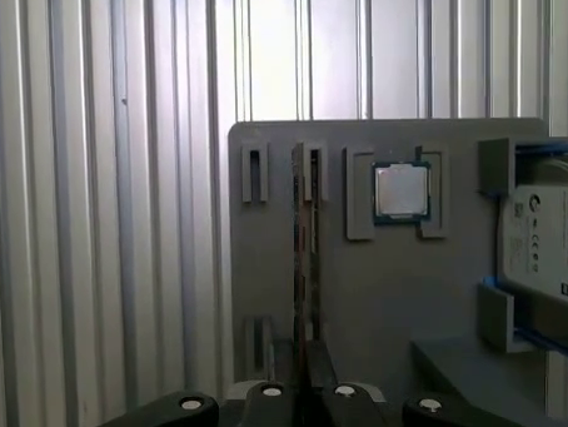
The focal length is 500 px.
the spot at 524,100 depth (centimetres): 32.6
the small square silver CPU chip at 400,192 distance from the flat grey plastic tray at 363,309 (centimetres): 8.0
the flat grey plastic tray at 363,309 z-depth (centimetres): 32.4
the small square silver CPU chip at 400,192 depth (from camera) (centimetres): 30.7
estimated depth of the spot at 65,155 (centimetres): 31.1
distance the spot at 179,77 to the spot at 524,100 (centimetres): 22.5
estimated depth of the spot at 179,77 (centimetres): 31.1
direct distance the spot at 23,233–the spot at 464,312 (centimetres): 29.2
